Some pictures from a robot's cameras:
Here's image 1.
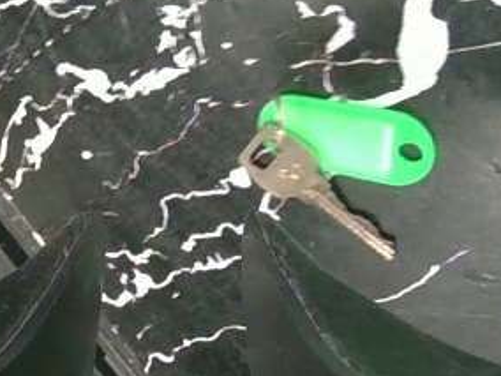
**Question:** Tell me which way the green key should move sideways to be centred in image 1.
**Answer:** left

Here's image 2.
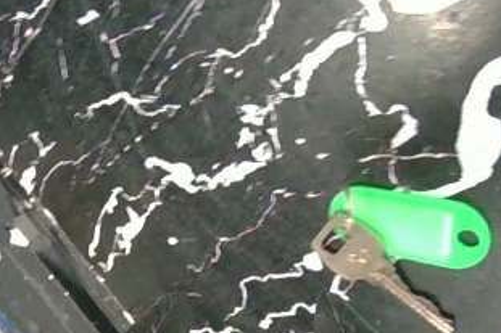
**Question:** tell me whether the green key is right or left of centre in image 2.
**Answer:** right

